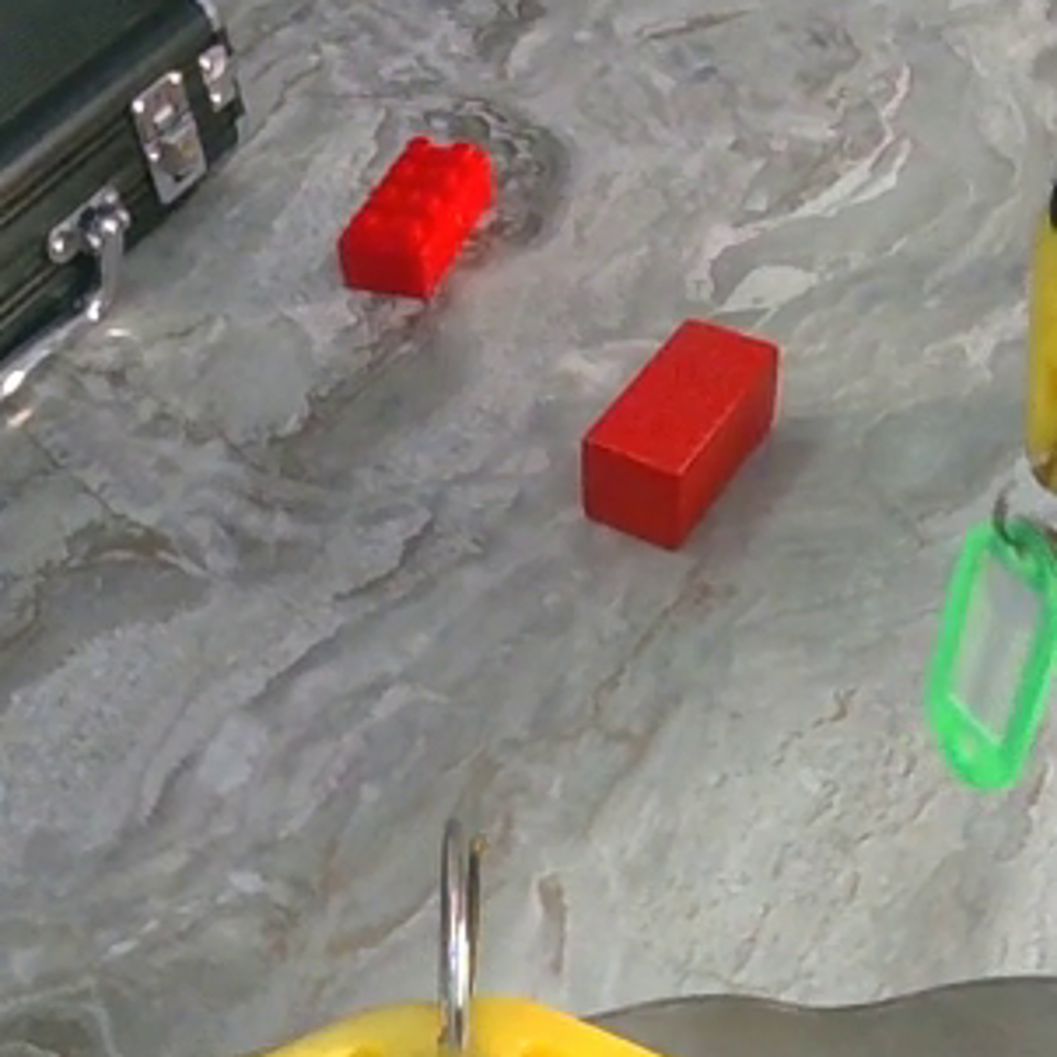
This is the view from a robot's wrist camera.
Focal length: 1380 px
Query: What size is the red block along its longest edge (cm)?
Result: Estimated 6.7cm.
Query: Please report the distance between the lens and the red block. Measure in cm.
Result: 36.4cm.
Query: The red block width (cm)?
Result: Just about 3.9cm.
